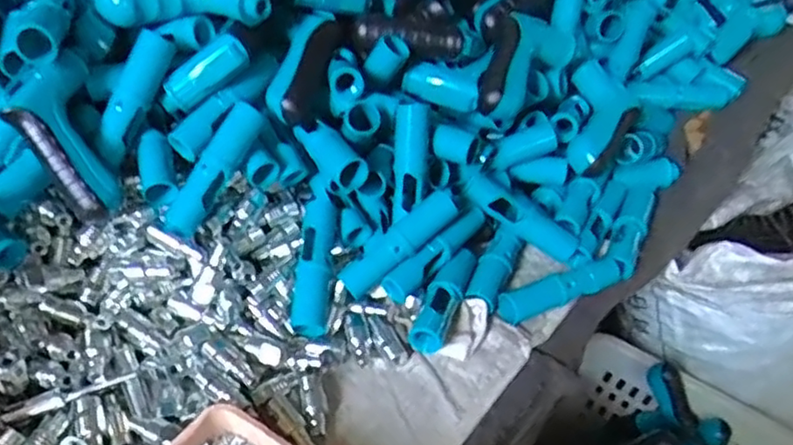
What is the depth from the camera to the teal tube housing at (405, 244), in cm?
56.8
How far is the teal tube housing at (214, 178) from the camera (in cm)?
54.5
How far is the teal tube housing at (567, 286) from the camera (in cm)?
59.7
